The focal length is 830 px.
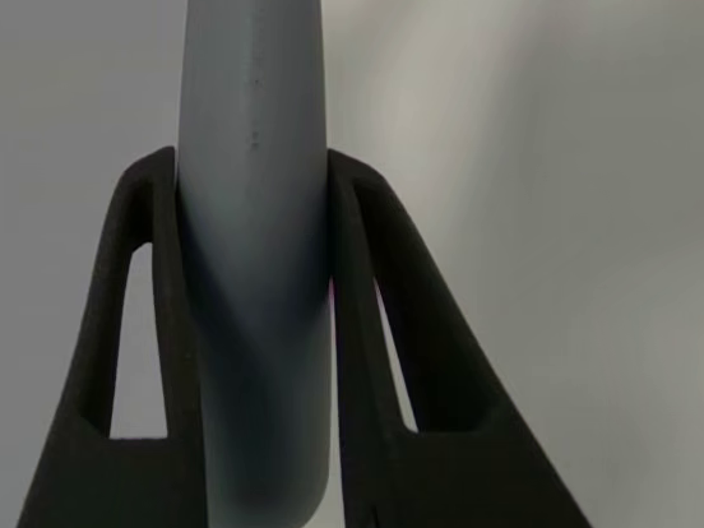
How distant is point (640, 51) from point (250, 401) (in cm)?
11.6

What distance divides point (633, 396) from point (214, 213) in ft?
0.405

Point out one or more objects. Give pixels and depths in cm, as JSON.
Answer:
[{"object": "peeler", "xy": [254, 51], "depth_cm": 11.2}]

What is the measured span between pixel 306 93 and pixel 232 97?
0.011m

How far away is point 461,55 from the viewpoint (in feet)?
0.670

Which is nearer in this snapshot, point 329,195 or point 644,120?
point 329,195

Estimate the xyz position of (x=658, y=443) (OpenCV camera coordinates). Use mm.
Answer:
(66, 39, 199)

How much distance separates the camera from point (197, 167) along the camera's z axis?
11.3 cm

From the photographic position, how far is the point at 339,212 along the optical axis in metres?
0.114

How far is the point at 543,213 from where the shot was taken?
7.94 inches

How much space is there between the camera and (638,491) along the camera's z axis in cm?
20.5

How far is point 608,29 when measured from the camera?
18.3 cm

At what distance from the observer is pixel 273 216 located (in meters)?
0.113

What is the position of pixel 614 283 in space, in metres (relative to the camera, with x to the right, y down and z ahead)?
(0.056, 0.004, 0.196)

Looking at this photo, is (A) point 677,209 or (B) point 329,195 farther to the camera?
(A) point 677,209

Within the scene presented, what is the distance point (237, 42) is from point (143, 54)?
0.115m

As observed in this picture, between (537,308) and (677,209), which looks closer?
(677,209)

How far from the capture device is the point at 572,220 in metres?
0.198
